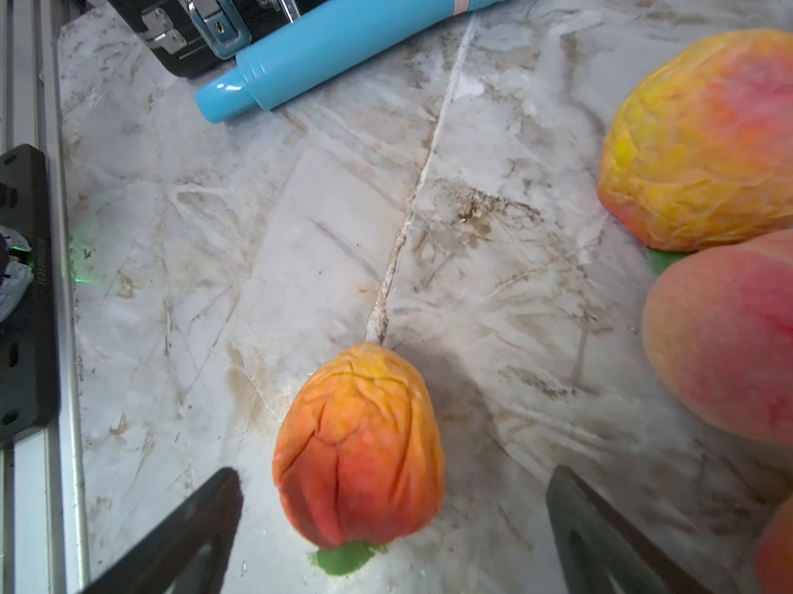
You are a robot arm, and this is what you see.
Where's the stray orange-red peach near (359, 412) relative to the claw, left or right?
Left
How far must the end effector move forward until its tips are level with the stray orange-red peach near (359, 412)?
About 21 mm
